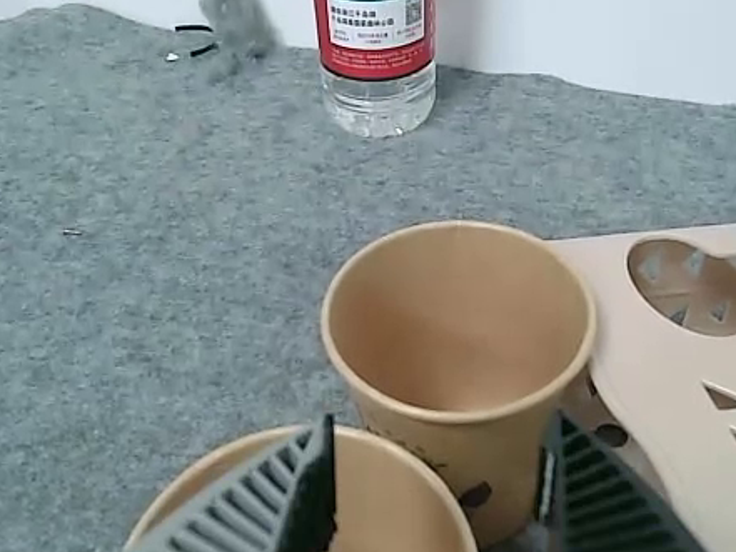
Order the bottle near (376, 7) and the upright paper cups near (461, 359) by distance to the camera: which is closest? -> upright paper cups
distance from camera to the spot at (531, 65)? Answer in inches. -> 16.6
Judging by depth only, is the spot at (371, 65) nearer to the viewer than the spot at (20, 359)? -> no
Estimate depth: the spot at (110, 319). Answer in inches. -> 11.6
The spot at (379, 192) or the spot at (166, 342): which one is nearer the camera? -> spot at (166, 342)
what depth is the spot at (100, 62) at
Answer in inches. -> 17.6
